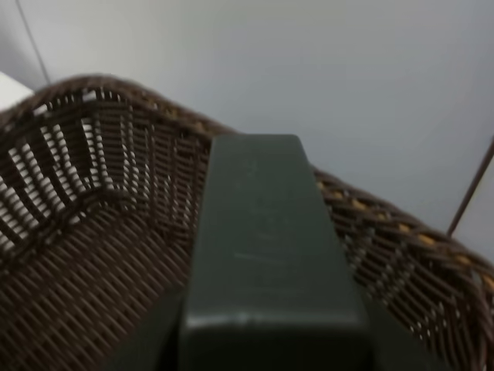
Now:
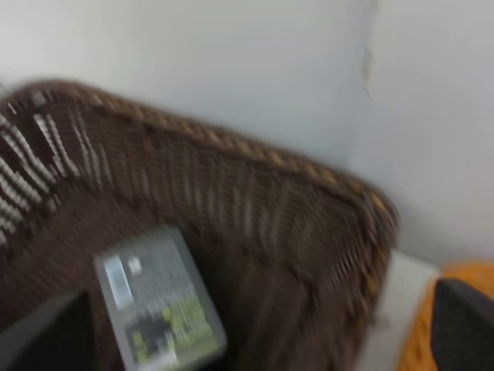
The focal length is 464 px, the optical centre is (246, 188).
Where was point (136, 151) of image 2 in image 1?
[185, 169]
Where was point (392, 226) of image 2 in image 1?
out of view
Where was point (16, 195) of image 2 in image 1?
[36, 196]
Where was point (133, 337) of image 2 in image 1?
out of view
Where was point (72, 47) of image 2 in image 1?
[138, 46]
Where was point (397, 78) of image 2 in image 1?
out of view
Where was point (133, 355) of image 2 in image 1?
out of view
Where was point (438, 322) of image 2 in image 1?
on the gripper
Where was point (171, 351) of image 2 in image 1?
out of view
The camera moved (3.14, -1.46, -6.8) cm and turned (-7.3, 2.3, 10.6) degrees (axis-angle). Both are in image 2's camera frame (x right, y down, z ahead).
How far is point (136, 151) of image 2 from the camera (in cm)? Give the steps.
In image 1: (185, 169)
Lens distortion: small
With the camera's turn undone = (185, 169) rotated by (7.3, -2.3, -10.6) degrees = (157, 123)
Shift in y = 123 - 151 = -28 px
Pixels from centre = 123 - 188 = -65 px
Depth = (focal length * move down - pixels from centre * move ahead) / shift = (464 * (-1.46) - (-65) * (-6.8)) / (-28) = (-677.44 - 442) / (-28) = -1119.44 / (-28) = 40.0 cm
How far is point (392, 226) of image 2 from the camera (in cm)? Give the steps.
In image 1: out of view, so can't triangulate
Depth ≈ 30.6 cm
